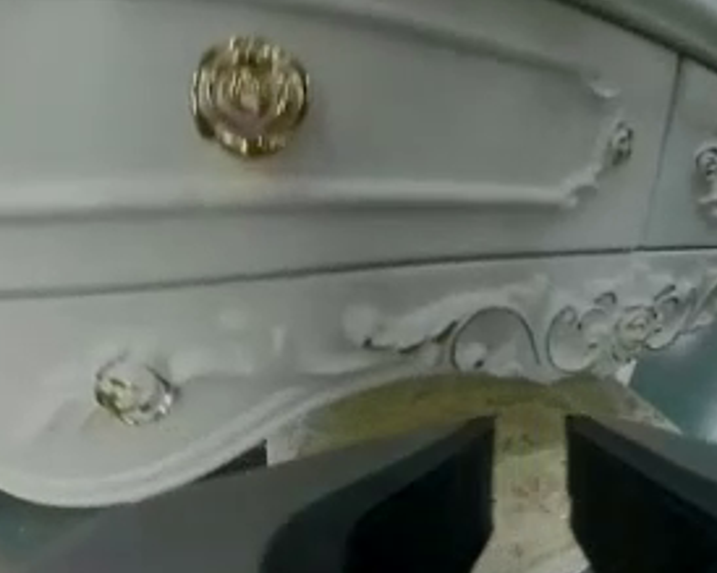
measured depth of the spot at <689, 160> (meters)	0.16
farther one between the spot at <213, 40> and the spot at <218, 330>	spot at <218, 330>
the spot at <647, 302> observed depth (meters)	0.20
